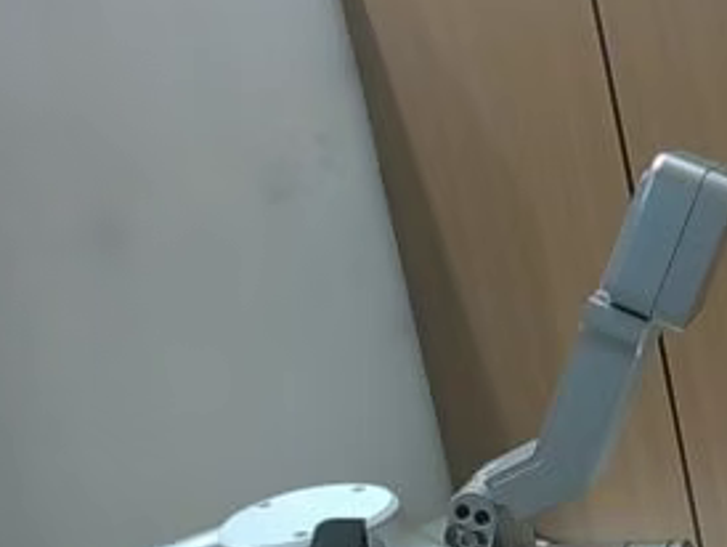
### I need to know if the surface at x=720, y=396 is closer than 10 inches to the camera.
No.

### distance camera the surface at x=309, y=168
I need it in inches.
37.1

### What's the z-distance of the surface at x=489, y=455 from the camera in inches?
37.2

### Which of the surface at x=566, y=30 and the surface at x=494, y=439 is at the greater distance from the camera?
surface at x=494, y=439

### Estimate the real-world distance between the surface at x=566, y=30 and the surface at x=688, y=128. I need it in inches.
4.8

